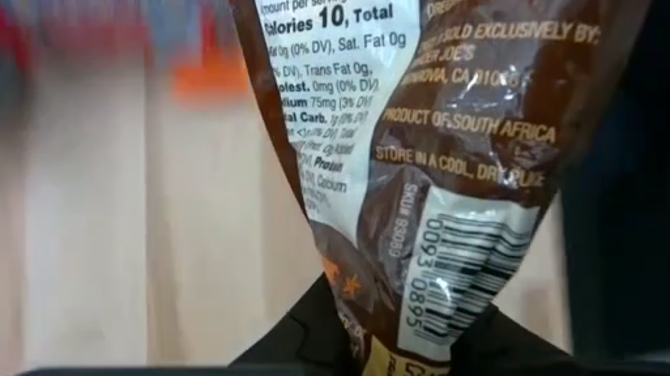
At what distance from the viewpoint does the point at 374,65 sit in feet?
0.245

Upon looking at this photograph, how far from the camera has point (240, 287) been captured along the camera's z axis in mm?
173

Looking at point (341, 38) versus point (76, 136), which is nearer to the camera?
point (341, 38)

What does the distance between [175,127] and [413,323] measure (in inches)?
5.76

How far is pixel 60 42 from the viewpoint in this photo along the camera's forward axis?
155 mm

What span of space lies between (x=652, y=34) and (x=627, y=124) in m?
0.056

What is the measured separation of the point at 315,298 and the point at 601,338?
0.615ft

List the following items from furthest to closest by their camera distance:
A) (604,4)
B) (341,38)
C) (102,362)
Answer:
(102,362) → (341,38) → (604,4)

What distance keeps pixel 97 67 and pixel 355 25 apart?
142mm

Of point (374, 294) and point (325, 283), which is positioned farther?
point (325, 283)

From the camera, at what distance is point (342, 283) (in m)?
0.072

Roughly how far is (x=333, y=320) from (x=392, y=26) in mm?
51

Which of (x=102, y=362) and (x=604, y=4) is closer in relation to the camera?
(x=604, y=4)

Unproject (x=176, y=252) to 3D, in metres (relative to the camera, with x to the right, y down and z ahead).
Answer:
(-0.064, 0.026, 0.170)

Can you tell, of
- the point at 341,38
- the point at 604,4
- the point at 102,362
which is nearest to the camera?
the point at 604,4

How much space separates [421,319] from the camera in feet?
0.197

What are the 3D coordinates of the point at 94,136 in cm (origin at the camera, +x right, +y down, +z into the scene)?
(-9.6, -2.1, 17.0)

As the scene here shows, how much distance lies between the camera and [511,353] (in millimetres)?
60

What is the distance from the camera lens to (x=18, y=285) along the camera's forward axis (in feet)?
0.516

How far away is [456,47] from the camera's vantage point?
0.203 feet

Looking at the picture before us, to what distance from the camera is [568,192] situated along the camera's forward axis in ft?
0.679

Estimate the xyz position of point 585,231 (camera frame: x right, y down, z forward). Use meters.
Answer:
(0.124, 0.022, 0.207)

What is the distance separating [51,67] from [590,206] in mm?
251
